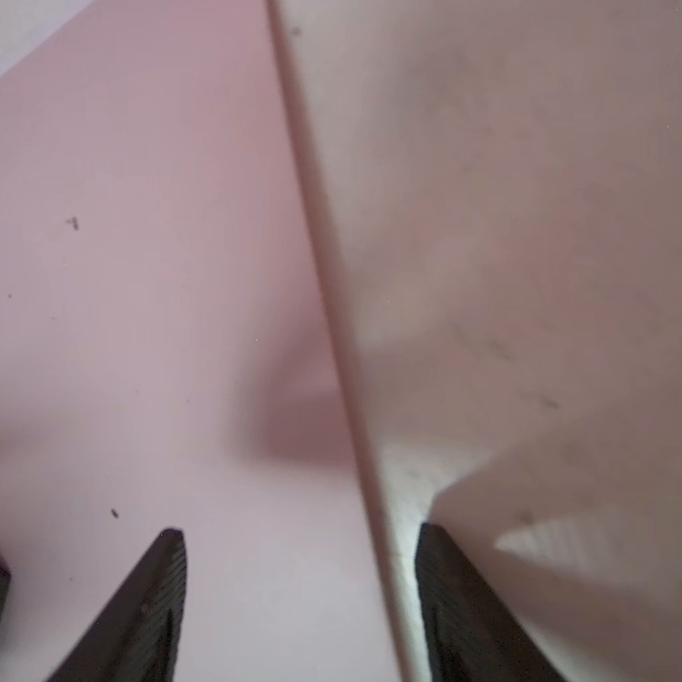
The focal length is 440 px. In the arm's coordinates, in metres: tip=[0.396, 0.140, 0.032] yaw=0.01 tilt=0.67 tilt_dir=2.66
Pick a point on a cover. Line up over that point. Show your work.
Cover: at (96, 316)
Going straight down, the gripper lands at: (329, 513)
Offset right in the picture ≈ -0.079 m
Offset up in the picture ≈ 0.038 m
Picture right, in the arm's axes = (cos(yaw), sin(yaw)) = (cos(0.01), sin(0.01)) = (1.000, 0.010)
Picture up, in the arm's axes = (-sin(yaw), cos(yaw)) = (-0.010, 1.000)
Move = offset right × picture right + offset up × picture up = -0.079 × (1.000, 0.010) + 0.038 × (-0.010, 1.000) = (-0.079, 0.037) m
New position = tip + move = (0.396, 0.140) + (-0.079, 0.037) = (0.317, 0.177) m
Length of the move = √((-0.079)² + 0.037²) = 0.087 m
Lined up already (within 0.02 m)? 0.087 ≥ 0.02, so no
